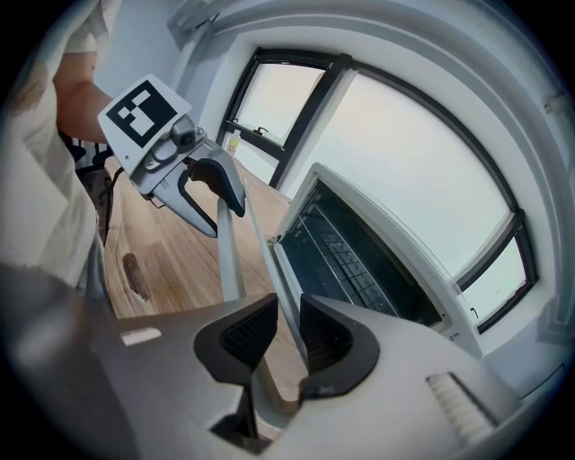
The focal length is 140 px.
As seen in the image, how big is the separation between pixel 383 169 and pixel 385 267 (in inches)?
34.26

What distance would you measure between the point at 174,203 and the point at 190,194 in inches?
14.70

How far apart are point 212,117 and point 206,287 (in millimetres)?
1579

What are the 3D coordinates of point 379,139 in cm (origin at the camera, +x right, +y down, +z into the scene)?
(59.8, -57.9, 69.3)

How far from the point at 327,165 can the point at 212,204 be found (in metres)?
0.829

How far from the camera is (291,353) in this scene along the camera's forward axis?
21.2 centimetres

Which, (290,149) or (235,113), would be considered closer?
(290,149)

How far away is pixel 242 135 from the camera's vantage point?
1.133m

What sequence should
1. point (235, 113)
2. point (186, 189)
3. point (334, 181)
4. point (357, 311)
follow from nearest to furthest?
point (357, 311) < point (334, 181) < point (186, 189) < point (235, 113)

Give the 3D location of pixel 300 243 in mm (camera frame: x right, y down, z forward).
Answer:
(39, 48, 425)

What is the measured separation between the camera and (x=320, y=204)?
1.044 feet

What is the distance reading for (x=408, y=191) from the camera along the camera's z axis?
0.707 metres

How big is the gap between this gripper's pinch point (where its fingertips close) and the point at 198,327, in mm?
70

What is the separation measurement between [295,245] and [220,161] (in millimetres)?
323

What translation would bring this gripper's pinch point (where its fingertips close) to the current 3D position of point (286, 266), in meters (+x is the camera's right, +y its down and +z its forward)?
(0.001, 0.049, 0.243)

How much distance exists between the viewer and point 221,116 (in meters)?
1.087

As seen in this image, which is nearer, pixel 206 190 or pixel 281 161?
pixel 206 190

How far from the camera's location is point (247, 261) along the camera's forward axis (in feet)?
1.103

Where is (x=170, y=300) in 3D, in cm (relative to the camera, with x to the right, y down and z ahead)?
(-21.7, 13.4, 18.4)

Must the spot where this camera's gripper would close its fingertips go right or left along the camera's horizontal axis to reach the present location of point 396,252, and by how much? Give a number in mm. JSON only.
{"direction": "right", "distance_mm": 146}

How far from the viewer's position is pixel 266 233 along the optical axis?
46.2cm

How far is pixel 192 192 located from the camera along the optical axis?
1.399 feet

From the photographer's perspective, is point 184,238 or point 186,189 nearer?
point 184,238

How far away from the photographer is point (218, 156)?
0.509 feet

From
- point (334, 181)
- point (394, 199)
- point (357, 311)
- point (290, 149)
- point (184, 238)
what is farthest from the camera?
point (290, 149)

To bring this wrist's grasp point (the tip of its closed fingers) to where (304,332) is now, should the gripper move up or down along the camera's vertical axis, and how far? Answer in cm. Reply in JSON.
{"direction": "down", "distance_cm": 3.4}

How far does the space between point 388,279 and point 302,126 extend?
40.21 inches
